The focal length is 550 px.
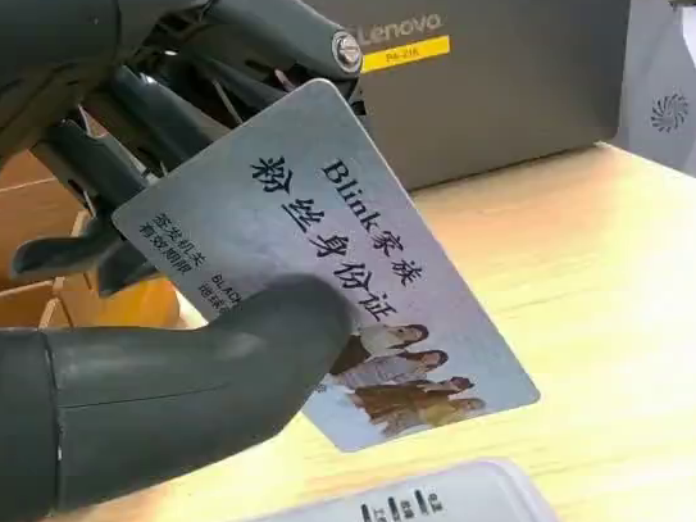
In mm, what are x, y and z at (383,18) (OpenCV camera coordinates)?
(25, -174, 396)

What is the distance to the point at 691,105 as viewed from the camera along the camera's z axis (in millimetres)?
1177

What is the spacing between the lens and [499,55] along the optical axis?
41.5cm

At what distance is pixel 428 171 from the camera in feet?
1.503

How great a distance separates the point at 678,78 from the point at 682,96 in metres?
0.039

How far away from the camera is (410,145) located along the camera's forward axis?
0.446 m

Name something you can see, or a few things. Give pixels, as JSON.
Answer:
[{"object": "printed card", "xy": [333, 276]}]

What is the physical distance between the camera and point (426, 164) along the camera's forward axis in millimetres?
455

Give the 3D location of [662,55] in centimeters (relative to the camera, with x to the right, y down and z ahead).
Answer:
(63.4, -41.5, 113.1)

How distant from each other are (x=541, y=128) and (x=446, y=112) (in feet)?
0.261

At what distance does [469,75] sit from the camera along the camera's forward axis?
420mm

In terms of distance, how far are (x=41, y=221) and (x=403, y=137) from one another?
0.886 feet

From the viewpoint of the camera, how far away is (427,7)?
39.4cm

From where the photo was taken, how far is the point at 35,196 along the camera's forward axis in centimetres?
28.1

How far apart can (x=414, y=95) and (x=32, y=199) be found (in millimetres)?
276
